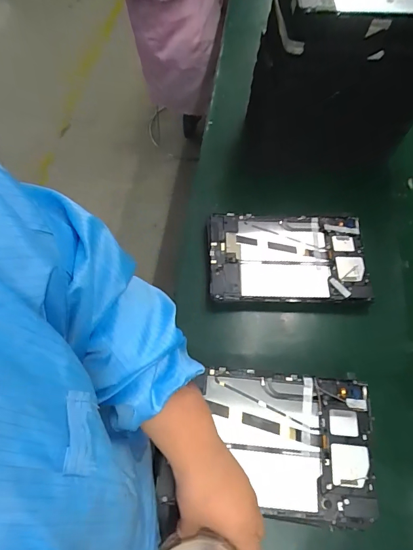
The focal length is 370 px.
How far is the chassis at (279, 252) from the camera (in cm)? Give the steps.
Endpoints: (208, 257), (364, 259)
Physical size: about 23.7 cm
Size in the image = sqrt((364 - 208)^2 + (259 - 257)^2) = 156 px
Depth = focal length * physical size / size in the image = 370 * 23.7 / 156 = 56.2 cm
